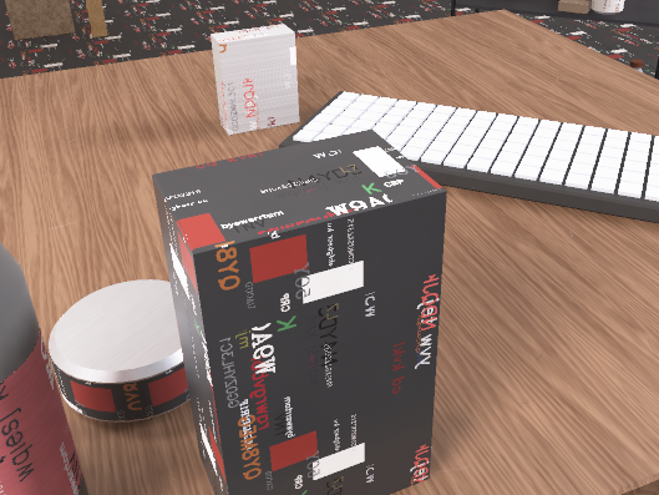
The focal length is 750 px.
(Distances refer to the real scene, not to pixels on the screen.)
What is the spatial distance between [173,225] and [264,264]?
0.037m

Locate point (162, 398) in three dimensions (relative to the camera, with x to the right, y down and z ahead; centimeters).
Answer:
(-8.4, 7.6, 38.5)

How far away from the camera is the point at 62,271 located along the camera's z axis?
0.509m

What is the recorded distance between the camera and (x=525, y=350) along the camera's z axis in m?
0.427

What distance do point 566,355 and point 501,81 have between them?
0.434 m

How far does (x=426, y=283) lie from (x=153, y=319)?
177 mm

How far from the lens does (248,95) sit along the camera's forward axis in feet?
2.207

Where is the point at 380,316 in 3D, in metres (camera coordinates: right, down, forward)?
(0.020, 0.026, 0.288)

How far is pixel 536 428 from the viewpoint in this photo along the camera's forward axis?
37.8cm

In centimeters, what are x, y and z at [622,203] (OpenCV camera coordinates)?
(21.3, -3.2, 54.0)

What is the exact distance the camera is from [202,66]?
844mm

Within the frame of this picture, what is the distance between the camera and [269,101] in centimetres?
68.4

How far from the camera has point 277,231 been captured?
0.818 ft

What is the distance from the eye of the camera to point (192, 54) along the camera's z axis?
2.892 feet

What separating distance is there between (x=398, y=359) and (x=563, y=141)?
0.380 meters

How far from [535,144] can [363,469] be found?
373mm

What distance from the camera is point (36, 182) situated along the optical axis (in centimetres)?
61.8
